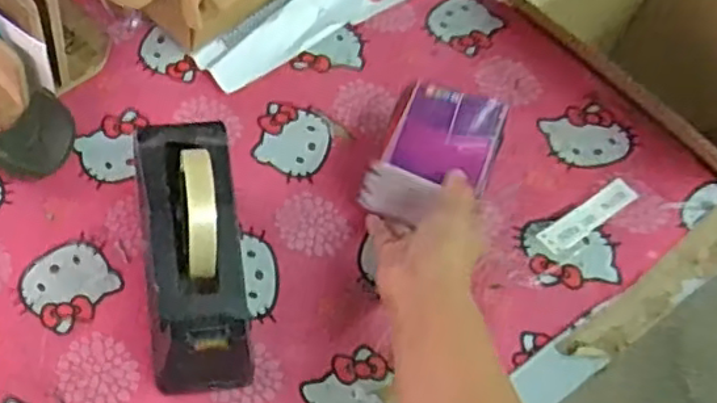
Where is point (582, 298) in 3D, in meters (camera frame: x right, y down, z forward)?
(0.184, 0.086, 0.688)

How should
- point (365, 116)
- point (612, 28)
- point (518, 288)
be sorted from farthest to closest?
point (612, 28) > point (365, 116) > point (518, 288)

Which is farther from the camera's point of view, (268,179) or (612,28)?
(612,28)

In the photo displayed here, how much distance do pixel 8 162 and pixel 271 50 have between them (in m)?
0.292

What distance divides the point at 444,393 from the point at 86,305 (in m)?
0.299

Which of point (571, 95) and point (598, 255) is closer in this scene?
point (598, 255)

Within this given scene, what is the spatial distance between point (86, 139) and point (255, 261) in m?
0.202

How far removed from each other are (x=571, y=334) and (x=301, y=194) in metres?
0.256

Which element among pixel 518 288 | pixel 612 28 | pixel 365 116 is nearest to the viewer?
pixel 518 288

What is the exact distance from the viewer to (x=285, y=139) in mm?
718

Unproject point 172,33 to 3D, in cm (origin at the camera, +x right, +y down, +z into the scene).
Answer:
(-19.7, -17.7, 76.6)

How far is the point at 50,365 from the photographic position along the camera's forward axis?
1.799 ft

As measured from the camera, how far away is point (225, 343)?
50.8 cm

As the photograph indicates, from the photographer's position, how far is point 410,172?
62.6 centimetres

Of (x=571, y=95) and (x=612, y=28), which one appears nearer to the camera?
(x=571, y=95)

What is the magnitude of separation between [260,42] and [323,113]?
0.350 ft

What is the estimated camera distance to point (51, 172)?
2.091 feet

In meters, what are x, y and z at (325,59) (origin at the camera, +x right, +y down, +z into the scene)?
(-0.040, -0.145, 0.786)

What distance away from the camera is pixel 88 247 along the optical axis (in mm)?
612

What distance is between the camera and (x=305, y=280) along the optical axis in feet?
2.109

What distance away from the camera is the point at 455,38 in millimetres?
834

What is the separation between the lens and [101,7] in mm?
754

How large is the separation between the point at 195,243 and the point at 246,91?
0.255 metres
